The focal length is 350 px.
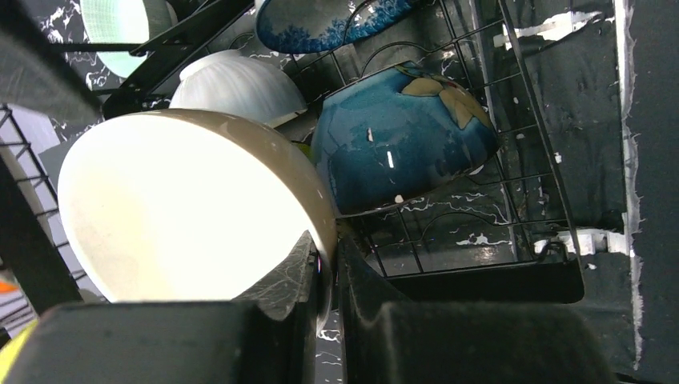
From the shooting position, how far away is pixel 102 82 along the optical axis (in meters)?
0.487

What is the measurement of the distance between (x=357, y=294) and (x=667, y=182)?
0.255m

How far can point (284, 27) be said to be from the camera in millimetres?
249

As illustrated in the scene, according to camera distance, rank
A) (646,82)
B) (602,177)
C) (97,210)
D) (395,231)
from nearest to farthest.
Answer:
1. (97,210)
2. (646,82)
3. (602,177)
4. (395,231)

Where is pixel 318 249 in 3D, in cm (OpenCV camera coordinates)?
(-0.5, 1.8, 11.6)

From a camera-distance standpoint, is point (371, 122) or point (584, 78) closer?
point (371, 122)

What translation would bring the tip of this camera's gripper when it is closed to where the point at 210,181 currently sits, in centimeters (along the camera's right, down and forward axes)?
(-5.4, -2.4, 1.0)

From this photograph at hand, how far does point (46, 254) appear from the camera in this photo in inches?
6.23

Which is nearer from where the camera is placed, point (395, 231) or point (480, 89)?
point (480, 89)

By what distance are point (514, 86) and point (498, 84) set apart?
1.1 cm

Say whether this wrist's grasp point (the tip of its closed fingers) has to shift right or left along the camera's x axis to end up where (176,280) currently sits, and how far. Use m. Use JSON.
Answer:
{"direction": "left", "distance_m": 0.076}

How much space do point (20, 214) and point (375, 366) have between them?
0.186 metres

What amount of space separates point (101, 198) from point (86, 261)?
1.16 inches

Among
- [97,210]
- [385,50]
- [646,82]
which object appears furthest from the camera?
[385,50]

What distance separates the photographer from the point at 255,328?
0.121 ft

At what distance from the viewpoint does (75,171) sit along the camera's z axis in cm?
12.9

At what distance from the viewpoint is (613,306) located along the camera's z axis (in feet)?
0.865

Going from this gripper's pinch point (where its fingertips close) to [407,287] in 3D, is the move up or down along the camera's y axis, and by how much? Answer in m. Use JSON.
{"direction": "down", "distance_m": 0.063}

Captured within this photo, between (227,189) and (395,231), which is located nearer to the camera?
(227,189)

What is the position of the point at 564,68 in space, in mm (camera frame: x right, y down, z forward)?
(155, -85, 228)

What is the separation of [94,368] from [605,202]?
30.2cm

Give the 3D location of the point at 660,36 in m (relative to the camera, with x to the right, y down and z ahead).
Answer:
(0.191, -0.092, 0.199)

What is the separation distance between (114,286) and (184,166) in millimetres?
65

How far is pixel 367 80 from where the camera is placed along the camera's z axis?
193 mm

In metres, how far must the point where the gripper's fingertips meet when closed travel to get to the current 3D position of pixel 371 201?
0.044

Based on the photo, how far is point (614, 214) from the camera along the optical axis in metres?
0.241

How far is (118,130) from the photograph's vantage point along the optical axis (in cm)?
12.1
